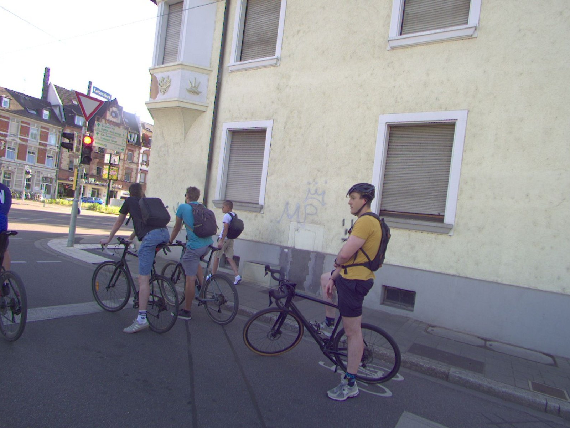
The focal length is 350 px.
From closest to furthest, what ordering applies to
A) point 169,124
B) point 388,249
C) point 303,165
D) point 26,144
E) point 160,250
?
point 388,249, point 160,250, point 303,165, point 169,124, point 26,144

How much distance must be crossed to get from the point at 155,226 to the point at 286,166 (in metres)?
4.13

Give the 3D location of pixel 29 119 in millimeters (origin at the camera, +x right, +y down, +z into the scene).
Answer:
(-36414, -12891, 50308)

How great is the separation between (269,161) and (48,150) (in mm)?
57722

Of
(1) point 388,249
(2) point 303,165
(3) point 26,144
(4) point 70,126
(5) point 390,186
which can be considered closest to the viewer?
(1) point 388,249

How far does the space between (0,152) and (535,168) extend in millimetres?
61031

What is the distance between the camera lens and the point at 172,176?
984 cm

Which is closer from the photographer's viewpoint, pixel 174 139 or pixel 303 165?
pixel 303 165

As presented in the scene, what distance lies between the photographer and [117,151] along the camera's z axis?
10972 mm

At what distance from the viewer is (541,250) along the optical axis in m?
5.43

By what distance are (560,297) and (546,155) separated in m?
2.09

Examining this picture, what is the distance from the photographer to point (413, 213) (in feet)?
21.8

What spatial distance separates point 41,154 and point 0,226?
59.9m

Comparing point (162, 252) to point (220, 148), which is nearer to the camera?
point (162, 252)

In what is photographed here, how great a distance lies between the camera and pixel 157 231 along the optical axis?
4.32m

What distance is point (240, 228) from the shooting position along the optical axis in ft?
23.6

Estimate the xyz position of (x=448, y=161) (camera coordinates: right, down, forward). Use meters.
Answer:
(2.92, -0.91, 6.34)

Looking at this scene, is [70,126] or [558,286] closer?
[558,286]

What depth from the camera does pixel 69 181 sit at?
56.2m

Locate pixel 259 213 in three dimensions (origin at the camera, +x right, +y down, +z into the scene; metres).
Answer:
(-0.59, -0.01, 8.19)

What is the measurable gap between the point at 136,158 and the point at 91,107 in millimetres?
60426

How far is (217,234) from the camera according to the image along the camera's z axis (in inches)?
200

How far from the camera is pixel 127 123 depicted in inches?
2631
